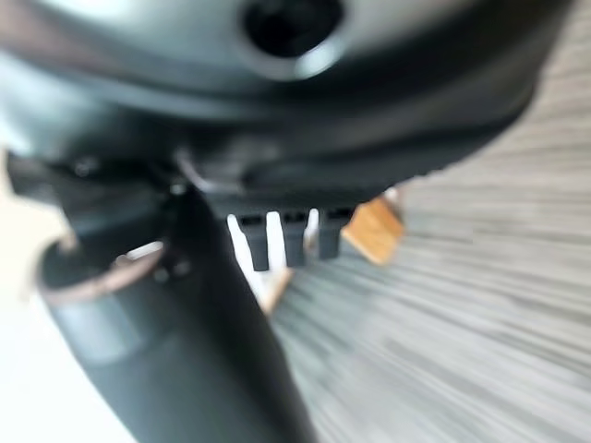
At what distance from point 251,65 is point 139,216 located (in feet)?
0.153

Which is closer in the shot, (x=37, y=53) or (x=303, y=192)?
(x=37, y=53)

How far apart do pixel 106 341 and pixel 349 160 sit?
7.3cm

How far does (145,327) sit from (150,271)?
0.049 ft

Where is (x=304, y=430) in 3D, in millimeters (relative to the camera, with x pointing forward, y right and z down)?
(94, 3, 67)

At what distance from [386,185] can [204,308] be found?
0.061m

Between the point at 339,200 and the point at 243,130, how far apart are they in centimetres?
4.2

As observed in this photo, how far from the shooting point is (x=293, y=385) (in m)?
0.097

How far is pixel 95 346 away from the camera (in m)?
0.067

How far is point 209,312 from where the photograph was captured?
0.082 m

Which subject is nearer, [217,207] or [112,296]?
[112,296]

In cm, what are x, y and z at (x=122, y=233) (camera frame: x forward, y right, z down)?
(7.5, -4.6, 0.1)

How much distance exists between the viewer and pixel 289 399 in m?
0.090

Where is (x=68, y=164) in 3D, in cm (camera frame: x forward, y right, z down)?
(7.4, -6.0, -1.8)

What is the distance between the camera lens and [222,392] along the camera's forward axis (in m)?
0.080

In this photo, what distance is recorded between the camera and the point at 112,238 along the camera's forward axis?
0.073 meters

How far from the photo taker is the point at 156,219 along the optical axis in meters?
0.072

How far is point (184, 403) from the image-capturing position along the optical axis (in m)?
0.079

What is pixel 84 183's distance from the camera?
0.212 ft

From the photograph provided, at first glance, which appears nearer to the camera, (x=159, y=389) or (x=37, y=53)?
(x=37, y=53)
